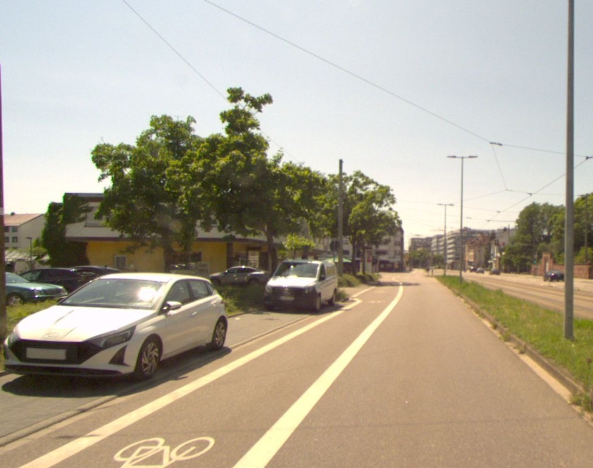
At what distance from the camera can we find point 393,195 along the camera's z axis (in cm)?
4760

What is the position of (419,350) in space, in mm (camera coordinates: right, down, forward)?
(2374, 2217, 9194)

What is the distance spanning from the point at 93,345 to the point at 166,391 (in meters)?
1.19

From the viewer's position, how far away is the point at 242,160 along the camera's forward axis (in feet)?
67.6

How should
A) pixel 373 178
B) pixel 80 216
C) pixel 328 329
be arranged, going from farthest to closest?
pixel 373 178 > pixel 80 216 > pixel 328 329

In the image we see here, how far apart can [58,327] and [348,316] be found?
11.0 meters

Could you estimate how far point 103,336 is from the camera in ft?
24.4

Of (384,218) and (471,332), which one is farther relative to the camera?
(384,218)

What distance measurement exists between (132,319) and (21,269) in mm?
43680

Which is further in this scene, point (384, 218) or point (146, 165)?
point (384, 218)

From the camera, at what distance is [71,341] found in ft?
24.1

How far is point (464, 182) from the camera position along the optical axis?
37.3m

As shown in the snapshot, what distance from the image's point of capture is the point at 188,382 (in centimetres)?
828

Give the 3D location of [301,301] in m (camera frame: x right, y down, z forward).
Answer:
(0.36, 2.38, 17.77)

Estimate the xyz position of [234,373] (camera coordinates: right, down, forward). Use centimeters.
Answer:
(-91, 232, 868)

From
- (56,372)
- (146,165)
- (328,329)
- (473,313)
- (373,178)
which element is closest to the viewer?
(56,372)

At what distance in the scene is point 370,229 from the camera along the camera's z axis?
49.4m

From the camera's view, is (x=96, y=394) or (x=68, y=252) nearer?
(x=96, y=394)

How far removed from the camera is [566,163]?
8.38 metres

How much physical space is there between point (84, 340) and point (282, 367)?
10.0 feet

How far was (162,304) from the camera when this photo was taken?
27.9 feet

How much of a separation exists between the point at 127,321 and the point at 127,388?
933 millimetres

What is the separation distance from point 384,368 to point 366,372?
1.38ft
